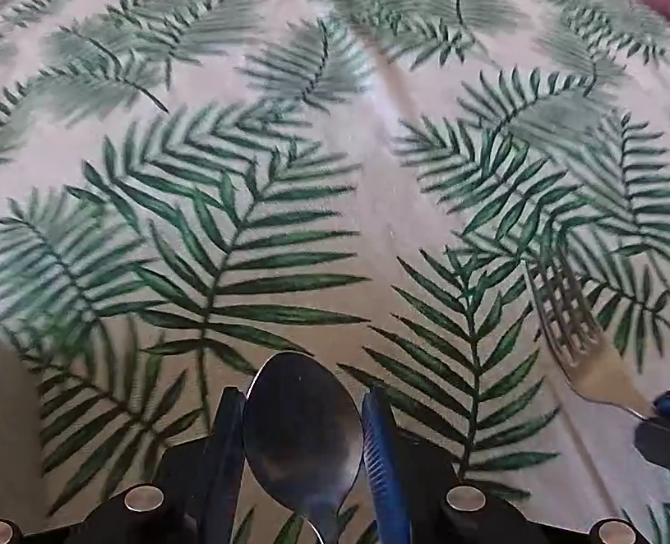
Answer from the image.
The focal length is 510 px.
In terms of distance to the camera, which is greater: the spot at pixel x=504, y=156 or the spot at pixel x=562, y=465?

spot at pixel x=504, y=156

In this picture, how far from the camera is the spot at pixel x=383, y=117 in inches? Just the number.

10.0

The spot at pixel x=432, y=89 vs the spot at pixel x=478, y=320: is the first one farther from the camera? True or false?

True.

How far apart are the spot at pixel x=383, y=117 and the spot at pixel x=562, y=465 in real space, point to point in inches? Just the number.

7.3

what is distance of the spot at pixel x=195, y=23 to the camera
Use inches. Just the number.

12.5

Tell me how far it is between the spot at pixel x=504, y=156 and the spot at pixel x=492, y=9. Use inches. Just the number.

7.4

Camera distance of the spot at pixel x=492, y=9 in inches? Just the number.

13.6

